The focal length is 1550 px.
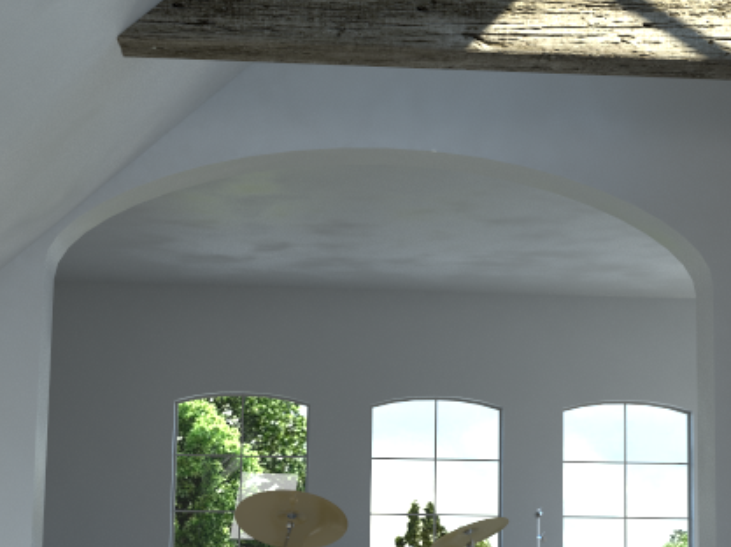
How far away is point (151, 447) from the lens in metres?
10.9

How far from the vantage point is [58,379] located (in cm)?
1099

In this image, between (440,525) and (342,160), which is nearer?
(342,160)

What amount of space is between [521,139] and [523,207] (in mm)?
2434

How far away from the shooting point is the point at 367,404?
11.1 m

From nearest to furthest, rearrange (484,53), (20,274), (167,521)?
1. (484,53)
2. (20,274)
3. (167,521)

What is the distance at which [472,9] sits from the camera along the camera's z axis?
487 centimetres

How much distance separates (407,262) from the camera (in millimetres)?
10137

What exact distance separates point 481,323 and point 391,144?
5.25 m

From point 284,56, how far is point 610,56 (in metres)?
1.02

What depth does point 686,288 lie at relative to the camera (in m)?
10.9

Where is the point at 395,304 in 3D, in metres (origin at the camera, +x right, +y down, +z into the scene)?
(0.22, 0.22, 11.20)

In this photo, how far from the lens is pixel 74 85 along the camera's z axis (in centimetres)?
487

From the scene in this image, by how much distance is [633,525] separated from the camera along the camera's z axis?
1110 centimetres

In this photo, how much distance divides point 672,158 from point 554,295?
519 centimetres

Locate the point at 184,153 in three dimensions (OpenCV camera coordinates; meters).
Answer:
(-0.69, -0.46, 6.03)

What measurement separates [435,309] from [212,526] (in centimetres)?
222

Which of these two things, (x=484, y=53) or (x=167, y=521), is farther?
(x=167, y=521)

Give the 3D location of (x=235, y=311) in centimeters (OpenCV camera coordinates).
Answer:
(-92, 27, 1114)

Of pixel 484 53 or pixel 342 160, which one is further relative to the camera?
pixel 342 160

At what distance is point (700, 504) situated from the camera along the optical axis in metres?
6.11

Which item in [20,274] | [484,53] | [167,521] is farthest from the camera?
[167,521]

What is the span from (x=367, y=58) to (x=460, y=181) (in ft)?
10.1
